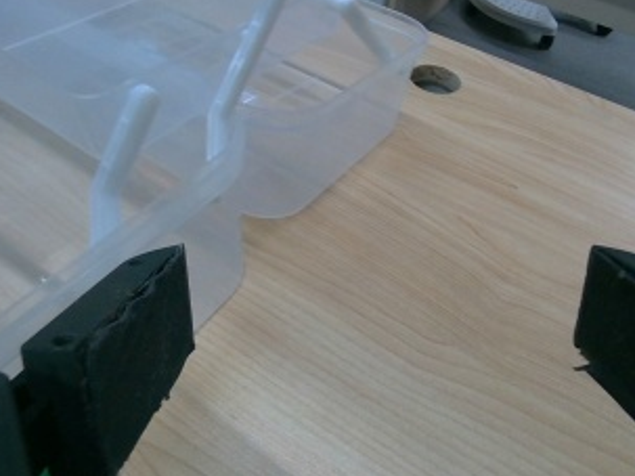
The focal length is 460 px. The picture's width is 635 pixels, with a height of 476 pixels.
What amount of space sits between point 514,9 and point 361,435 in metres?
1.652

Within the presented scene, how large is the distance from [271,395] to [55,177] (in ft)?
0.697

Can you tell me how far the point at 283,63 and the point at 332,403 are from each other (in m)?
0.313

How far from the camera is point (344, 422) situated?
22.2 cm

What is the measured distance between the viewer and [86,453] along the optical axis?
65 millimetres

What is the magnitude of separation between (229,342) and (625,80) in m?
1.611

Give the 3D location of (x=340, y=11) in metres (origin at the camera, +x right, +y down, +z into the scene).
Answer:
(0.018, -0.174, 0.349)

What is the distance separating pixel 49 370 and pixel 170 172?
279 millimetres

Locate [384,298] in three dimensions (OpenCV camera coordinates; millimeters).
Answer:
(40, 36, 268)

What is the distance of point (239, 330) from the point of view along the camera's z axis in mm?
251

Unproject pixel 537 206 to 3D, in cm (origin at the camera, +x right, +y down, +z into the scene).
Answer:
(16.2, -2.3, 32.6)

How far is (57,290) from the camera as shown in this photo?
0.142 metres

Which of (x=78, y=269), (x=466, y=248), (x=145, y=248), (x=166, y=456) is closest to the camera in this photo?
(x=78, y=269)

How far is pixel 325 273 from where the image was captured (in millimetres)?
277

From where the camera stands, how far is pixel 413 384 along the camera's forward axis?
0.772ft

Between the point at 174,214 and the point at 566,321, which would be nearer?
the point at 174,214

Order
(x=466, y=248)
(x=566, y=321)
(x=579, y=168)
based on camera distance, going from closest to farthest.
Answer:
(x=566, y=321) → (x=466, y=248) → (x=579, y=168)

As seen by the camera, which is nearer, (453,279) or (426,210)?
(453,279)

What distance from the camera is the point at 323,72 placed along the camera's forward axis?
41.5 cm

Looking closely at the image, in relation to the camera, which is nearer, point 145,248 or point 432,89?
point 145,248

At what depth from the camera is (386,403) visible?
228mm

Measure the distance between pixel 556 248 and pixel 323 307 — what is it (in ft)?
0.548

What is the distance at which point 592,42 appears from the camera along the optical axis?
4.994 feet
